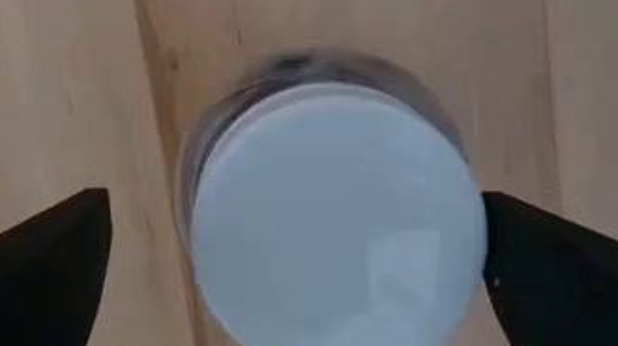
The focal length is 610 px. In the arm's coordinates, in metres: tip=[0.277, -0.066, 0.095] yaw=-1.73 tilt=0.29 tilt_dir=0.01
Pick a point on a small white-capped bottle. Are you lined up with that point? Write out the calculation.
Small white-capped bottle: at (330, 230)
Going straight down, the gripper lands at: (305, 223)
Gap right in the image: about 0.004 m
Gap up in the image: about 0.002 m
Image right, in the arm's axes = (cos(yaw), sin(yaw)) = (cos(-1.73), sin(-1.73)) = (-0.159, -0.987)
Image up, in the arm's axes = (-sin(yaw), cos(yaw)) = (0.987, -0.159)
Move = gap right * image right + gap up * image up = 0.004 * (-0.159, -0.987) + 0.002 * (0.987, -0.159) = (0.001, -0.004) m
Target = tip + move = (0.277, -0.066) + (0.001, -0.004) = (0.278, -0.070) m
Length of the move = sqrt(0.001^2 + (-0.004)^2) = 0.004 m
Lined up (within 0.02 m)? 0.004 < 0.02, so yes
